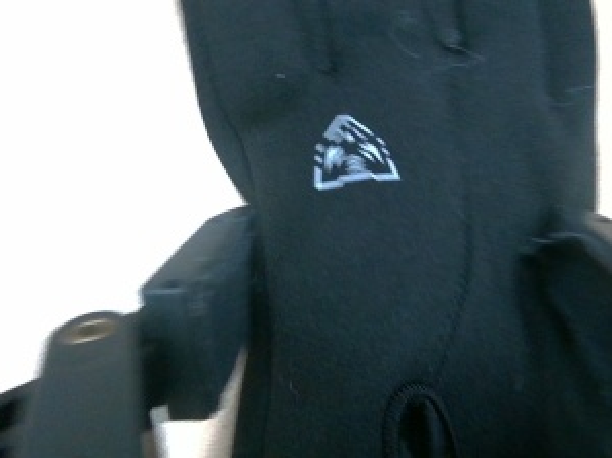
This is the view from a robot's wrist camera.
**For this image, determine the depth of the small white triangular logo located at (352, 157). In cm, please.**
Approximately 11.1 cm.

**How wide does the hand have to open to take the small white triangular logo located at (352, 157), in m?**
Probably around 0.018 m.

